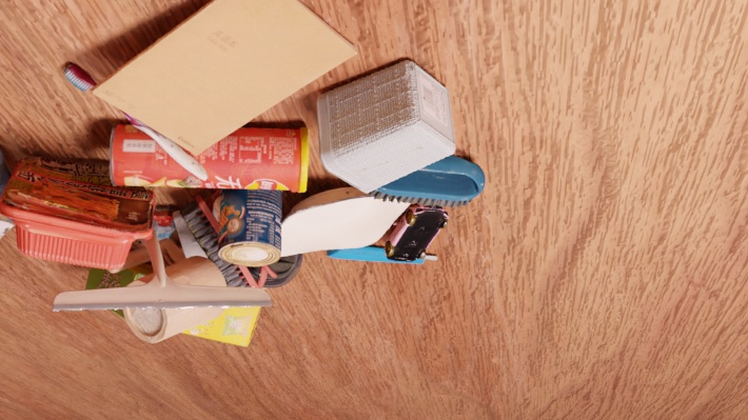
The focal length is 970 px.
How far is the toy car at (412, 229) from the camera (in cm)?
127.6
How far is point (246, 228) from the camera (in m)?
1.109
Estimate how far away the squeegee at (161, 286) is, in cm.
116.1
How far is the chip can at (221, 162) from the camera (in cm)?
106.0
